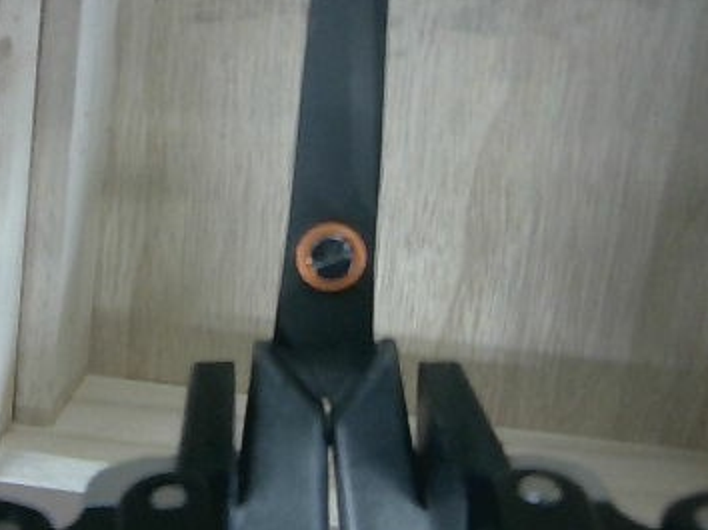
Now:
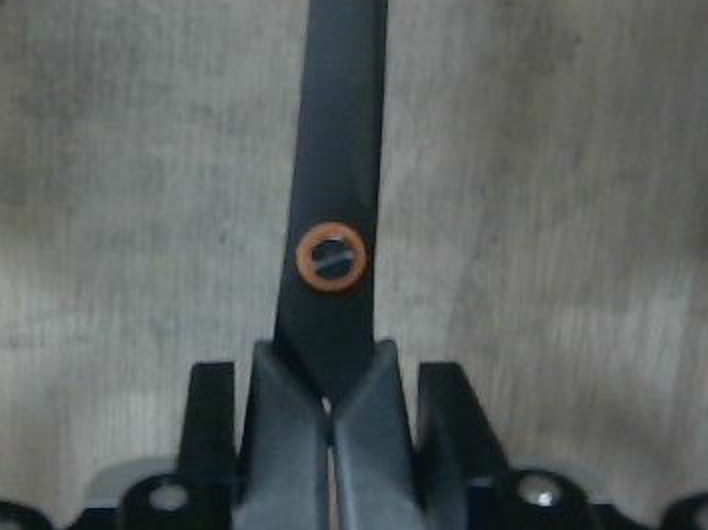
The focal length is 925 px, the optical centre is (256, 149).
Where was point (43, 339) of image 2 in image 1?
[223, 10]
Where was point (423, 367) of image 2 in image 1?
on the gripper
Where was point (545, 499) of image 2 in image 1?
on the gripper
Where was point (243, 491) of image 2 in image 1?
moved
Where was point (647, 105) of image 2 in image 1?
out of view
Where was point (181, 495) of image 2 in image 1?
on the gripper
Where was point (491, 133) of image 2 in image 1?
out of view
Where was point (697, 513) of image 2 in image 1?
on the gripper
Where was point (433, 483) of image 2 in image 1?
on the gripper
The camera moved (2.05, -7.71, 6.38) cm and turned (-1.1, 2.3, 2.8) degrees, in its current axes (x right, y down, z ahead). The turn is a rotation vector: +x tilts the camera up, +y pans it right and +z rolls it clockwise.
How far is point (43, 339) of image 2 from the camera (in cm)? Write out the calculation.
In image 1: (223, 10)
Lens distortion: small
Corrected for the turn = (223, 10) rotated by (1.1, -2.3, -2.8) degrees = (178, -6)
Parallax in y = -6 - 339 = -345 px
Pixels from centre = -6 - 149 = -155 px
Depth = (focal length * move down - pixels from centre * move ahead) / parallax = (925 * (-7.71) - (-155) * 6.38) / (-345) = (-7131.75 - (-988.9)) / (-345) = -6142.85 / (-345) = 17.8 cm
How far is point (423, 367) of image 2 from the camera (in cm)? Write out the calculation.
In image 1: it moves with the camera, so can't triangulate
Depth: about 15.9 cm
